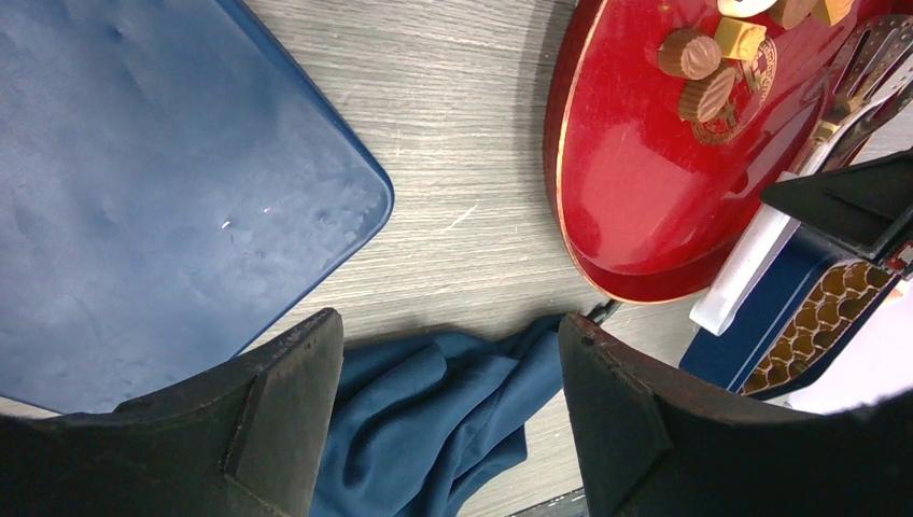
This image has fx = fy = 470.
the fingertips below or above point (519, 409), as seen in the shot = Above
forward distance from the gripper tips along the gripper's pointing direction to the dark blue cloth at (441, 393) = 4.0 centimeters
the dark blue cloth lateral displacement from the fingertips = Left 0.6 centimeters
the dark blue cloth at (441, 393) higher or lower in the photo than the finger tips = Lower
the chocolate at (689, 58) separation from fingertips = 20.2 centimeters
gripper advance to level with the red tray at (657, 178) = 16.0 centimeters
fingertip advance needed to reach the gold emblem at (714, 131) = 18.1 centimeters
